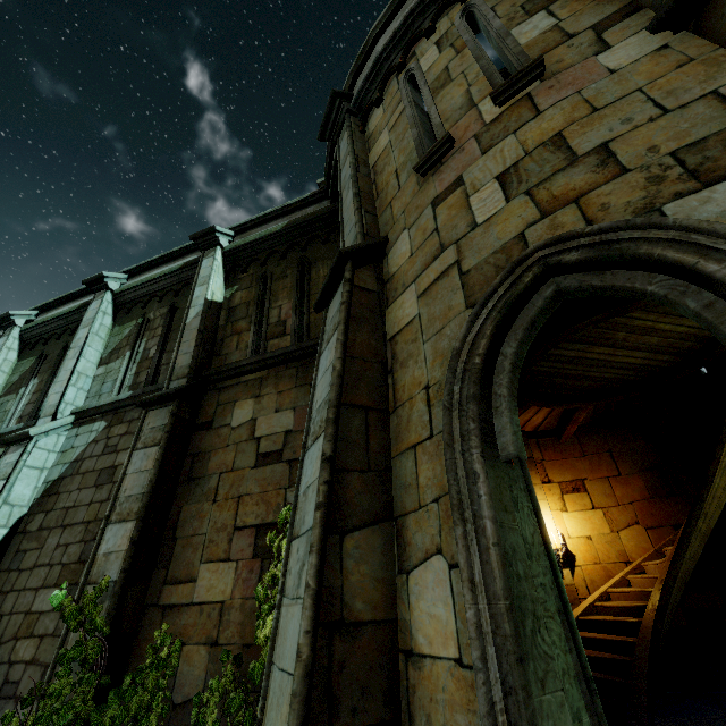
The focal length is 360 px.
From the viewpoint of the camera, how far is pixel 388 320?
4.03 meters

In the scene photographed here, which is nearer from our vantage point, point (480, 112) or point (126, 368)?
point (480, 112)

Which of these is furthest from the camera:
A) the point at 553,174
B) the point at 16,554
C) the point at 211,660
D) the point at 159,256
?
the point at 159,256

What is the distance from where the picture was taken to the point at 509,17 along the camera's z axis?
4.33 m

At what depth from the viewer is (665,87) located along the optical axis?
2.69m

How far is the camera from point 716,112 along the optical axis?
7.73 feet

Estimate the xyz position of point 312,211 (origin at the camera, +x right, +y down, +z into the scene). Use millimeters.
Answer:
(-1217, -3650, 8750)

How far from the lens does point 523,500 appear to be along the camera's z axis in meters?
2.43

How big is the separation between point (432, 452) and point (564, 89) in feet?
11.4

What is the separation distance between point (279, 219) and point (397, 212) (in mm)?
5359

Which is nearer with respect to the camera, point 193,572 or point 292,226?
point 193,572

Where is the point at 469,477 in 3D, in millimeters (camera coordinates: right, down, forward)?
(680, 731, 2326)

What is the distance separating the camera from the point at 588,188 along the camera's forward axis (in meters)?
2.61

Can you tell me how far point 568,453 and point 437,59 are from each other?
947 cm

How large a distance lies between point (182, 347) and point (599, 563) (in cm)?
1059

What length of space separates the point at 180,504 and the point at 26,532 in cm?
346

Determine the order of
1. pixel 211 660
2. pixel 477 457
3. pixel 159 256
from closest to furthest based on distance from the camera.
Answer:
pixel 477 457
pixel 211 660
pixel 159 256

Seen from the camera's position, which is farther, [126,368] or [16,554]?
[126,368]

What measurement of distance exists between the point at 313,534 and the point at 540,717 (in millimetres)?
1494

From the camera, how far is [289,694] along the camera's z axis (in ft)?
7.09

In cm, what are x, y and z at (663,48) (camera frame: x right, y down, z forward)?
(242, -254, 293)

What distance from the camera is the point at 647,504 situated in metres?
8.77

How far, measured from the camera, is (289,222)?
8453mm
